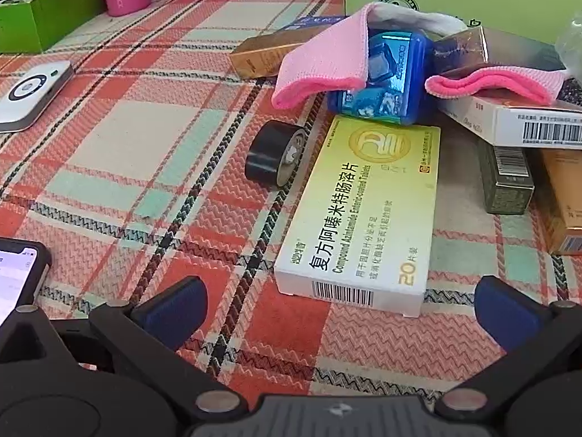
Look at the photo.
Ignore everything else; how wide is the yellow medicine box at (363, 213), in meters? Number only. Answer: 0.065
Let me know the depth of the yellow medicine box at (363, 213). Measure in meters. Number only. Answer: 0.198
